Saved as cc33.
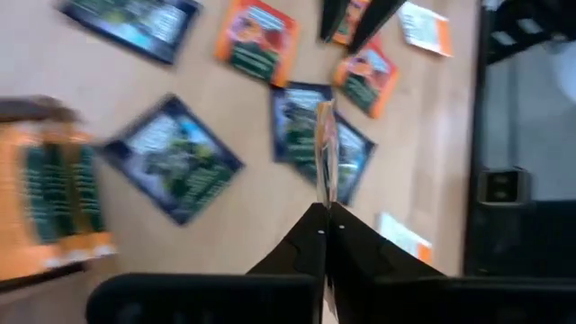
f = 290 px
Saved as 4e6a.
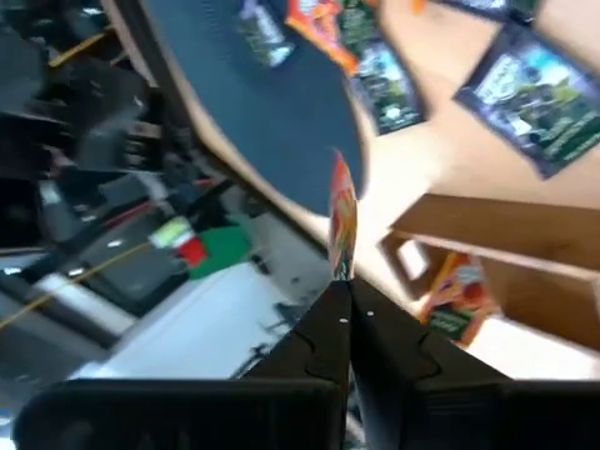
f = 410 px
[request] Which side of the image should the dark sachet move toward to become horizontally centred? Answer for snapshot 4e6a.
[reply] left
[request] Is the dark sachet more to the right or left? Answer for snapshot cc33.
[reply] left
